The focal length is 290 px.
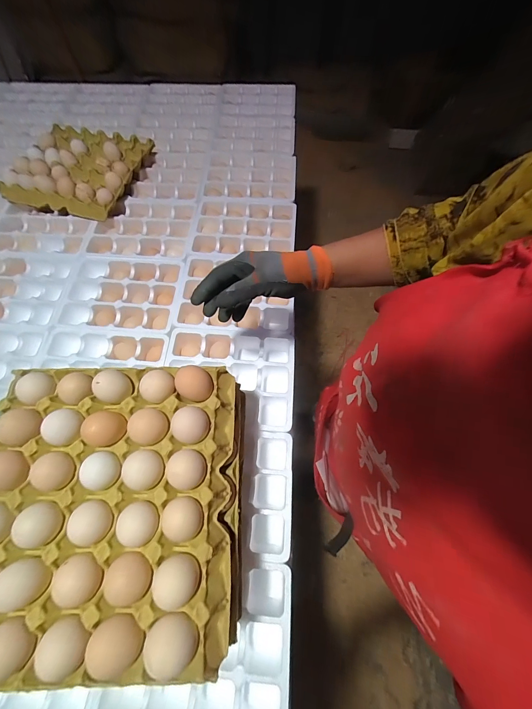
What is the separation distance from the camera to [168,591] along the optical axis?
0.885ft

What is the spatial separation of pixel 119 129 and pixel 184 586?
119.6 cm

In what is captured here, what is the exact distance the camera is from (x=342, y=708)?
938mm

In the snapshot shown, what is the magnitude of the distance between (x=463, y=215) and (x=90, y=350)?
2.083 feet

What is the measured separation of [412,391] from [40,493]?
38.5 centimetres

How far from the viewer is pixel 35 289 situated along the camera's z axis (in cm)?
62.2

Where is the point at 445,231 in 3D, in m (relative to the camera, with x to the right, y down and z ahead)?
(0.198, -0.137, 0.318)

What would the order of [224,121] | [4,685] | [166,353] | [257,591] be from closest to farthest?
[4,685], [257,591], [166,353], [224,121]

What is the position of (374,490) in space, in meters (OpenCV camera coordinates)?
(0.099, 0.124, 0.268)

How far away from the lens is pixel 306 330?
5.030ft

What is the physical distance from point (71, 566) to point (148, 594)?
79mm

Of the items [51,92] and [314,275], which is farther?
[51,92]

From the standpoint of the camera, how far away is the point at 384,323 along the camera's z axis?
27.7 cm

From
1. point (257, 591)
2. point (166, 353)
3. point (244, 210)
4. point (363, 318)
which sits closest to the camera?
point (257, 591)

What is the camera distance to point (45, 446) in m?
0.32

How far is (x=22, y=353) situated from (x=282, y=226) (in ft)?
2.06

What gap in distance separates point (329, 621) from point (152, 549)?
3.718 ft

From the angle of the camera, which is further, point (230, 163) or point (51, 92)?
point (51, 92)

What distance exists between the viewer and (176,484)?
303 millimetres

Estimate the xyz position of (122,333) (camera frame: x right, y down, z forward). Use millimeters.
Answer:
(-288, -42, 569)

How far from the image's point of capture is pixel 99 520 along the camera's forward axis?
0.30m

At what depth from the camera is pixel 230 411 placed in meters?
0.36

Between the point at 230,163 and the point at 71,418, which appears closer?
the point at 71,418
